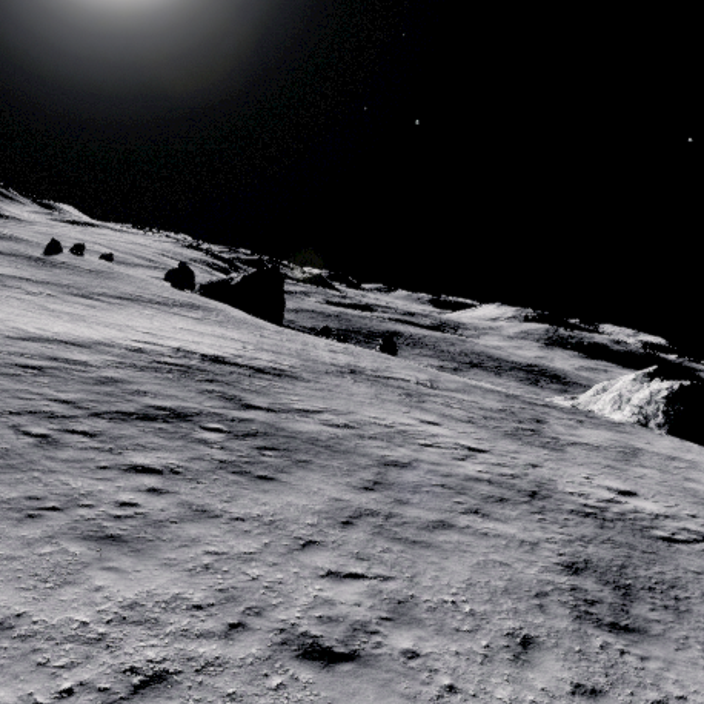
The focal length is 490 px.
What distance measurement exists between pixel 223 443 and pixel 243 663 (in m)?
7.72

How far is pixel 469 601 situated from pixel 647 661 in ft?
10.1

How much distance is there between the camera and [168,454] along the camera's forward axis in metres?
11.9

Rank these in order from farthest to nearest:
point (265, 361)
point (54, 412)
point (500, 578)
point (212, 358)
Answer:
point (265, 361), point (212, 358), point (54, 412), point (500, 578)

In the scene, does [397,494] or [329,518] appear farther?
[397,494]

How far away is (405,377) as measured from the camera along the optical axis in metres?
31.9

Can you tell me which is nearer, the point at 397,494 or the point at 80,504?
the point at 80,504

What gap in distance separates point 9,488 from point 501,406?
2562 cm

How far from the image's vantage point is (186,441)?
1295 cm

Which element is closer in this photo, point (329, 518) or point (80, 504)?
point (80, 504)

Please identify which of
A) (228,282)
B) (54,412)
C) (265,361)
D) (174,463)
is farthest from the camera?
(228,282)

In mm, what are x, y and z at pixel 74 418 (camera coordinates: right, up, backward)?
(-7139, -1758, -12671)

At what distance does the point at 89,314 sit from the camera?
2760cm

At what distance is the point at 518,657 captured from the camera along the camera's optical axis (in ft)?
24.9

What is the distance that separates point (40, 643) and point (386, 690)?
168 inches

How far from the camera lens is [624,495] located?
17641 millimetres

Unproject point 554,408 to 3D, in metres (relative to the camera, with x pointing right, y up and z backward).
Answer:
(13.92, -3.96, -33.72)

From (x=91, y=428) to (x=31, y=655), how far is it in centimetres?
751

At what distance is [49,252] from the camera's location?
5328 centimetres

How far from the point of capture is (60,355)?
1805 centimetres

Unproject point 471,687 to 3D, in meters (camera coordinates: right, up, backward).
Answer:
(1.64, -4.66, -6.70)

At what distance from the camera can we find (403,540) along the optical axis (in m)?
10.5

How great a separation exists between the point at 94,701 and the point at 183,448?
24.8 feet
